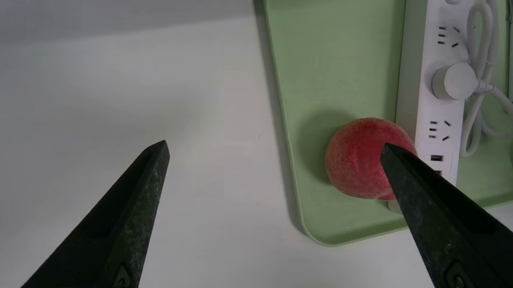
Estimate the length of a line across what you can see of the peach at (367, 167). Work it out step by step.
True size ≈ 6.5 cm
Opposite edges: (360, 198), (379, 118)
Size in pixels = √((379 - 360)² + (198 - 118)²) = 82 px
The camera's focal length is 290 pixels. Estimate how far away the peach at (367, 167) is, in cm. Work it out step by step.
Distance from the camera = focal length × true size / size in pixels = 290 × 6.5 / 82 = 23.0 cm
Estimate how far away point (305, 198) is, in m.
0.273
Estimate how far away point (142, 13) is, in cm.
24.2
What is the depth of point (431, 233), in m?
0.089
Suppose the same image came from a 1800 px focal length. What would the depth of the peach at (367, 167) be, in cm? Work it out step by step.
Distance from the camera = focal length × true size / size in pixels = 1800 × 6.5 / 82 = 142.7 cm
